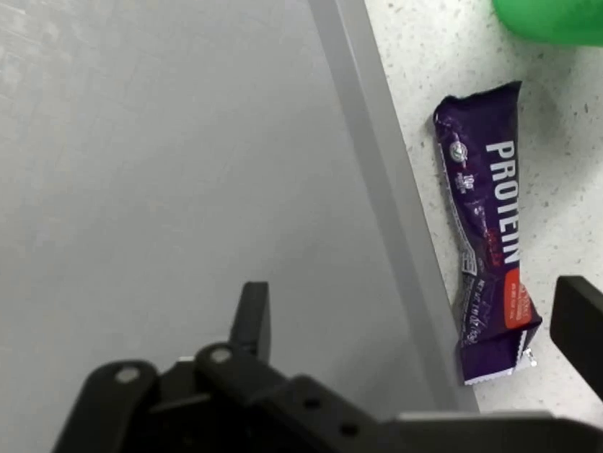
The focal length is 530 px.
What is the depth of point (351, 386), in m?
0.289
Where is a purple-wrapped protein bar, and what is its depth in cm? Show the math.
Position in the image: (488, 235)
Opposite edges: (475, 93), (499, 376)
Size in pixels = sqrt((499 - 475)^2 + (376 - 93)^2) = 284 px
Actual size: about 14.6 cm
Distance from the camera = focal length * actual size / size in pixels = 530 * 14.6 / 284 = 27.2 cm
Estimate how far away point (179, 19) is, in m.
0.221
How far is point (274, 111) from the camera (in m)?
0.240
